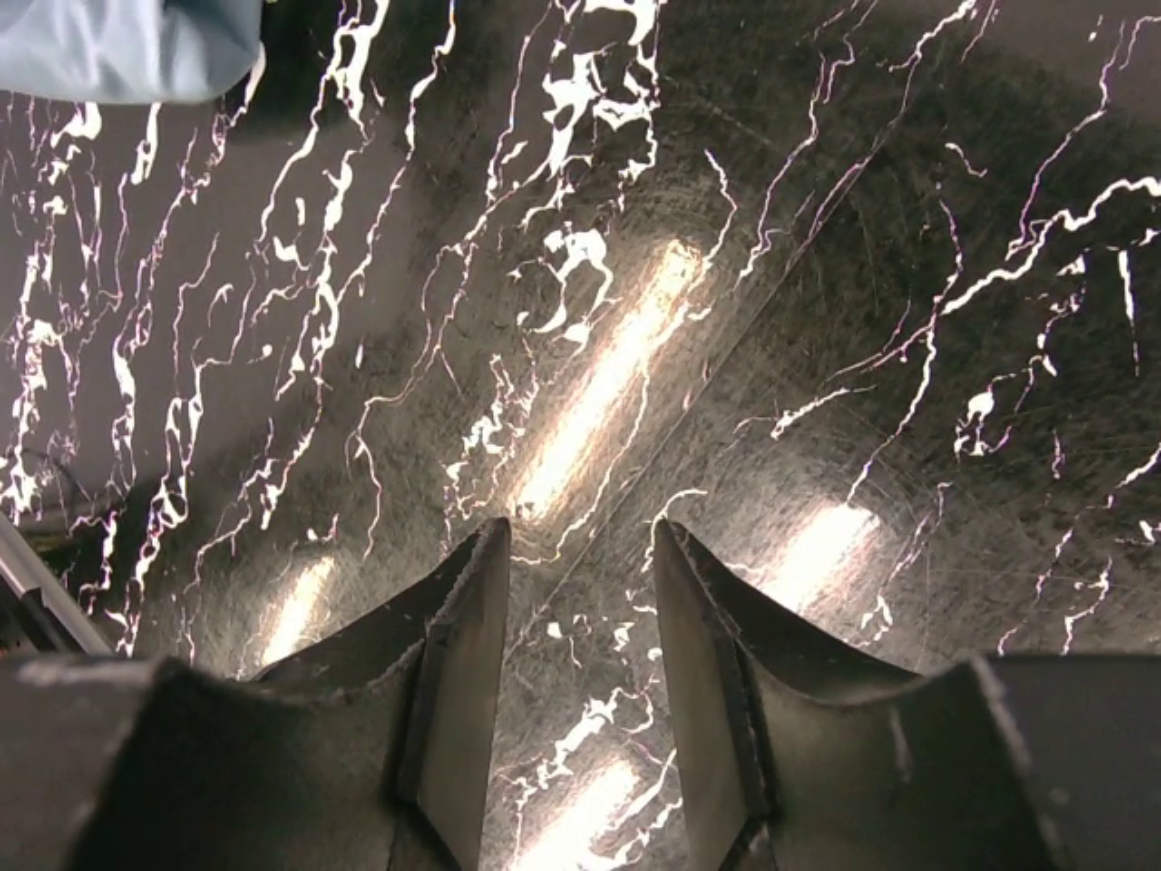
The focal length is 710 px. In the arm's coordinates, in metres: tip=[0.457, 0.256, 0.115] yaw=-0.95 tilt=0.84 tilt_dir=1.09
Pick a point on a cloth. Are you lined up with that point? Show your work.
Cloth: pixel (66, 49)
Spot straight below the gripper: (721, 461)
Gap right in the picture ≈ -0.238 m
Gap up in the picture ≈ 0.152 m
Picture right, in the arm's axes = (cos(yaw), sin(yaw)) = (cos(-0.95), sin(-0.95)) = (0.582, -0.813)
Picture up, in the arm's axes = (-sin(yaw), cos(yaw)) = (0.813, 0.582)
Move = gap right · picture right + gap up · picture up = -0.238 · (0.582, -0.813) + 0.152 · (0.813, 0.582) = (-0.015, 0.282) m
New position = tip + move = (0.457, 0.256) + (-0.015, 0.282) = (0.442, 0.538) m
Length of the move = √((-0.015)² + 0.282²) = 0.282 m
Lined up (within 0.02 m)? 0.282 ≥ 0.02, so no
